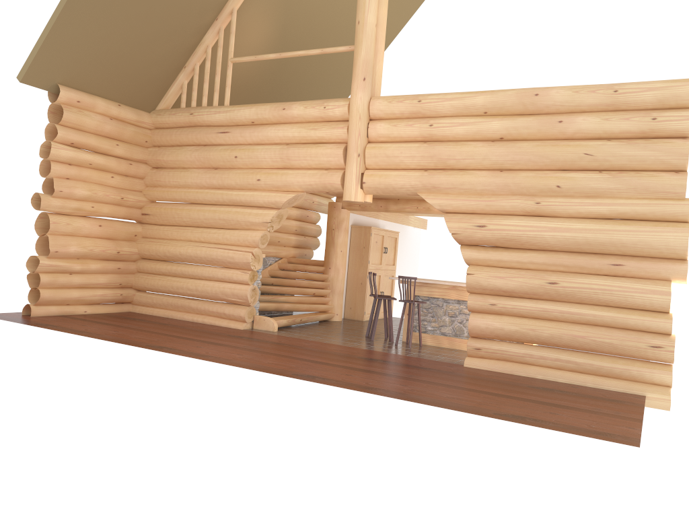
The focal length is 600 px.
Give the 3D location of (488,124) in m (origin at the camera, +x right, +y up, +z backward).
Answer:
(2.34, 2.16, -9.67)

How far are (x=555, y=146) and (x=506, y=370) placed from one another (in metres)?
3.52

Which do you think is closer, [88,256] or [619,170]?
[619,170]

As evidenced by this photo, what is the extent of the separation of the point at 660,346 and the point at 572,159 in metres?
2.95

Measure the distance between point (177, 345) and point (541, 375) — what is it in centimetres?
559

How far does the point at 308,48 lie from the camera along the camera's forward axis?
15044 mm

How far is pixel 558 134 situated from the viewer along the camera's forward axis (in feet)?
30.2

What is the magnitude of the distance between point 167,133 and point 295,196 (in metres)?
3.66

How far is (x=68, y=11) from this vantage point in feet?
33.9

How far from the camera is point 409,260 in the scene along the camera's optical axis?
19.2 metres

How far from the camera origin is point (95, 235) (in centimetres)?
1225

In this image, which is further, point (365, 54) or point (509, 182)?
point (365, 54)

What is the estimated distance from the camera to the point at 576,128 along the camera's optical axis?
356 inches

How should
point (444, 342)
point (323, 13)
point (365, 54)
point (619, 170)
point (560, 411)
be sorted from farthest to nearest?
1. point (323, 13)
2. point (444, 342)
3. point (365, 54)
4. point (619, 170)
5. point (560, 411)

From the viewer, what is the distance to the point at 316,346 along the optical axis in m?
10.4

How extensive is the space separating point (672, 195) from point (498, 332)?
10.4 ft

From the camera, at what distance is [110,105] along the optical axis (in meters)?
12.1

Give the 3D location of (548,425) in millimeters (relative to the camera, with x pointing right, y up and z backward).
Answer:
(2160, -1761, -6310)

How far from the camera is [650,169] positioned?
8626 millimetres

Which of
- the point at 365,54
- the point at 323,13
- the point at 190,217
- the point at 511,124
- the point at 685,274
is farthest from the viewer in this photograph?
the point at 323,13

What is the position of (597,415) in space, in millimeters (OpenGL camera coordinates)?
(2945, -1823, -6955)

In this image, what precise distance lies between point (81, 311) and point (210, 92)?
573 centimetres

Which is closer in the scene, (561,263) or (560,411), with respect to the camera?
(560,411)
